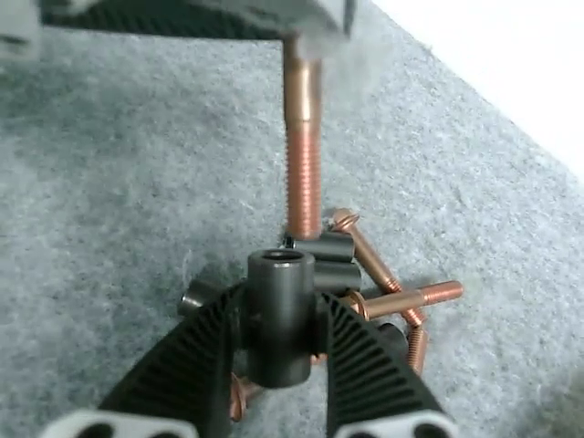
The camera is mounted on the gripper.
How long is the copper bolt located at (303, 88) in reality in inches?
2.0
